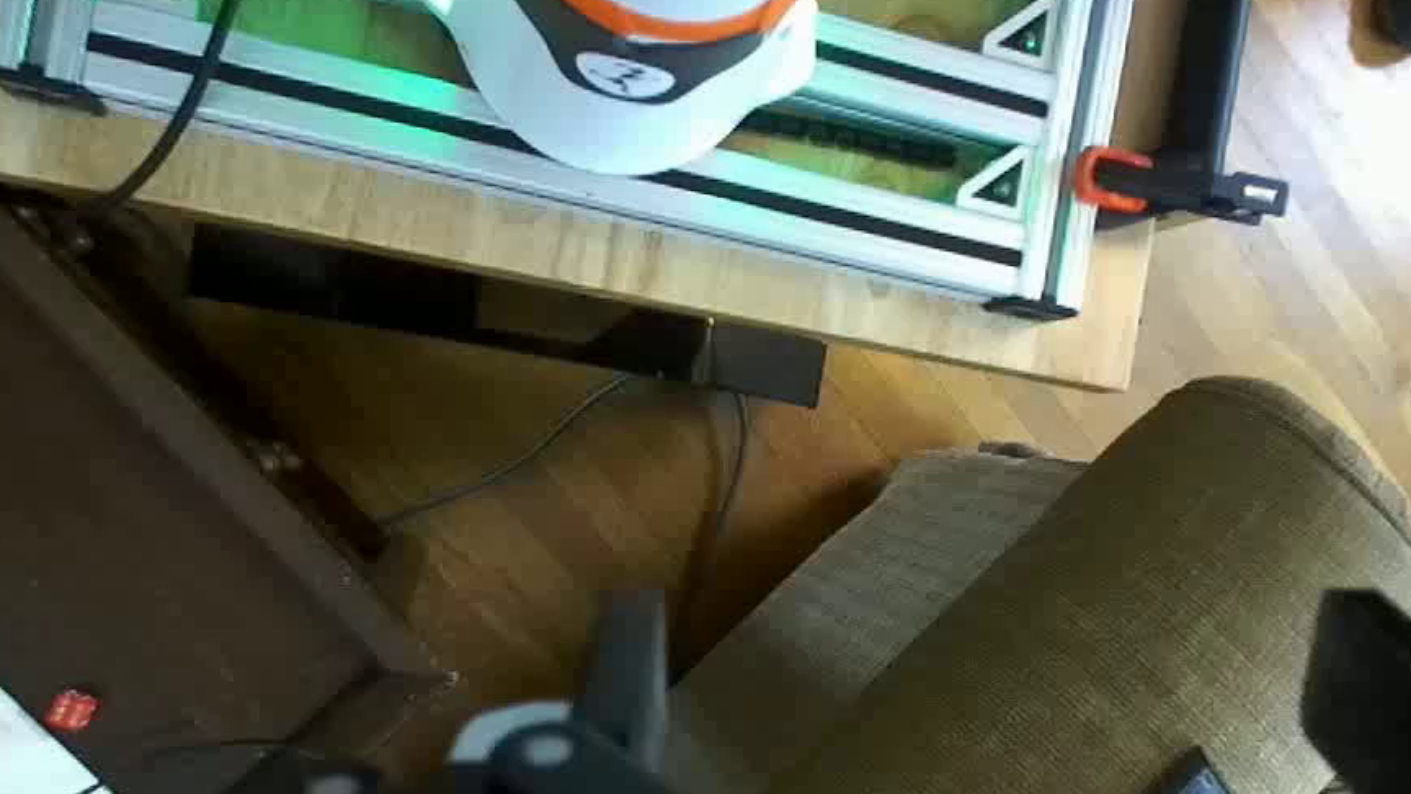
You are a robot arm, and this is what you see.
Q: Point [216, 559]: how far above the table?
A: 0.0 centimeters
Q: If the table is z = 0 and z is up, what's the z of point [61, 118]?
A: 6.0 centimeters
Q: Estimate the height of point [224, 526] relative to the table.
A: 0.0 centimeters
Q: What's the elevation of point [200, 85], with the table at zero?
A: 9.3 centimeters
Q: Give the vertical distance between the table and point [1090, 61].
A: 9.6 centimeters
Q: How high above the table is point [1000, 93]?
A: 9.2 centimeters
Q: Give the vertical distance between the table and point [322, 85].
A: 8.2 centimeters
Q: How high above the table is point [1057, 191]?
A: 9.7 centimeters
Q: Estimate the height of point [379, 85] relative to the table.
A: 8.5 centimeters
